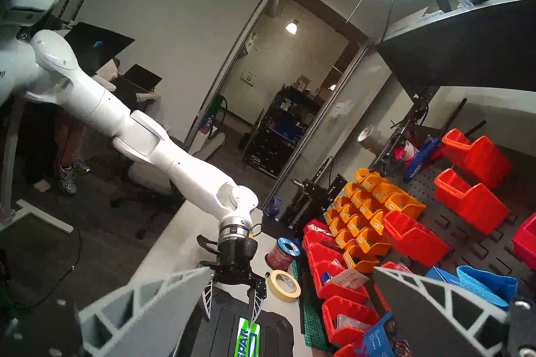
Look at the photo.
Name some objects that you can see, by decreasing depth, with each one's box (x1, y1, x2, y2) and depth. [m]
1. yellow plastic bin: [343, 182, 361, 198], 1.072 m
2. yellow plastic bin: [351, 190, 371, 208], 0.962 m
3. yellow plastic bin: [347, 214, 370, 237], 0.901 m
4. yellow plastic bin: [359, 198, 384, 220], 0.869 m
5. yellow plastic bin: [343, 245, 379, 273], 0.836 m
6. yellow plastic bin: [356, 227, 391, 256], 0.806 m
7. masking tape roll: [266, 270, 301, 302], 0.795 m
8. black laptop: [65, 22, 135, 76], 0.792 m
9. yellow plastic bin: [384, 191, 426, 220], 0.775 m
10. red plastic bin: [311, 261, 368, 303], 0.686 m
11. green cutting mat: [290, 260, 338, 353], 0.676 m
12. red plastic bin: [322, 296, 379, 346], 0.628 m
13. red plastic bin: [382, 211, 451, 267], 0.541 m
14. red plastic bin: [442, 129, 513, 189], 0.497 m
15. red plastic bin: [434, 168, 510, 234], 0.457 m
16. blue cloth: [457, 266, 518, 309], 0.319 m

